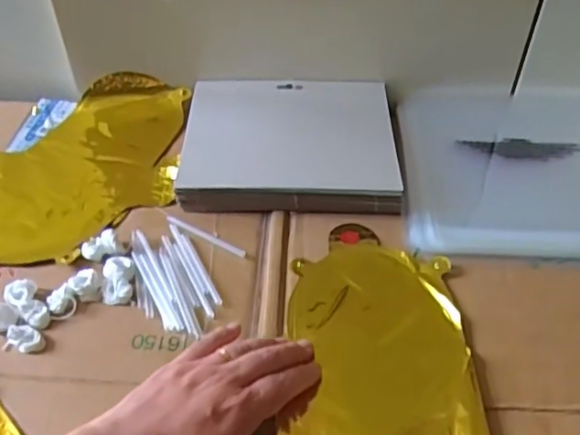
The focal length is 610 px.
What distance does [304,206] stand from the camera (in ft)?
1.789

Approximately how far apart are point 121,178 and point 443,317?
0.321m

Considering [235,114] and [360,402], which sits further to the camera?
[235,114]

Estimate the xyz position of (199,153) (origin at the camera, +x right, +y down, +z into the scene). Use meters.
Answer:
(-0.083, -0.059, 0.568)

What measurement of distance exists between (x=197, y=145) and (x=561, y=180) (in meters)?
0.338

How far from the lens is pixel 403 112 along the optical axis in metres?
0.639

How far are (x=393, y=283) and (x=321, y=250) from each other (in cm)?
6.6

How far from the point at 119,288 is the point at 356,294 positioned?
0.596 ft

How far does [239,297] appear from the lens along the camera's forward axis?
475 millimetres

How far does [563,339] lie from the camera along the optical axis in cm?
45.0

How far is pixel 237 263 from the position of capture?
19.62 inches

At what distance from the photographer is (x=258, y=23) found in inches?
29.63

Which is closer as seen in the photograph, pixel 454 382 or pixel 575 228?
pixel 454 382

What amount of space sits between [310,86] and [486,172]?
19.8 centimetres

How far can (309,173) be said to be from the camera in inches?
21.99

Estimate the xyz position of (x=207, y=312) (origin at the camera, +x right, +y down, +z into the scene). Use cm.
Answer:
(-6.2, 7.1, 46.1)

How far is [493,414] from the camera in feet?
1.333

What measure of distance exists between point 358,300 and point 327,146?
0.571 feet

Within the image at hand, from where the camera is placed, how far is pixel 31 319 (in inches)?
17.64

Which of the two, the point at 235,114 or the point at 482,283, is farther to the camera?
the point at 235,114

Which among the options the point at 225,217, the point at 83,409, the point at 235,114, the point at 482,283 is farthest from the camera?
the point at 235,114

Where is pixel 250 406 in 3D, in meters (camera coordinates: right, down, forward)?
(-0.024, 0.112, 0.363)

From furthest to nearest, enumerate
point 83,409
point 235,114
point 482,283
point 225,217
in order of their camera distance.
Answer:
1. point 235,114
2. point 225,217
3. point 482,283
4. point 83,409
